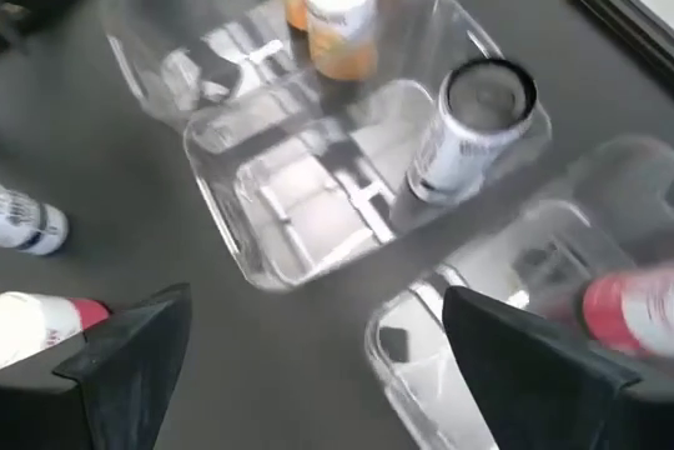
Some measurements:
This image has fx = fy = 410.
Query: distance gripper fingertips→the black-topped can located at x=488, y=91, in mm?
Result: 222 mm
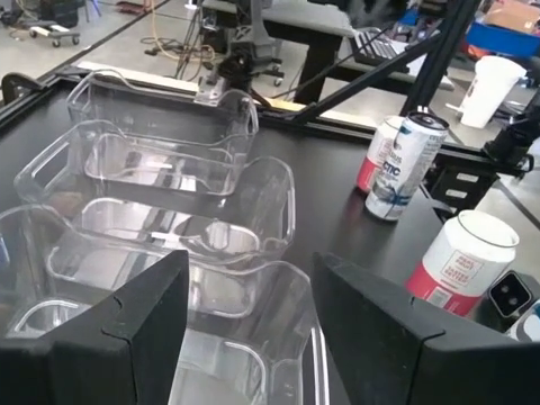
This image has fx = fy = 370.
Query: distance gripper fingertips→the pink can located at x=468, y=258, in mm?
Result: 323 mm
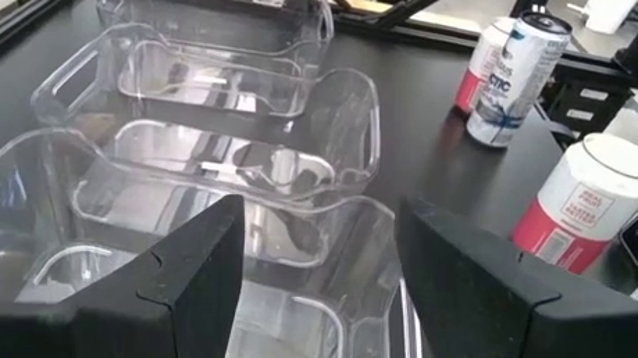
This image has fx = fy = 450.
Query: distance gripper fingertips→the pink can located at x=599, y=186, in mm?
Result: 321 mm
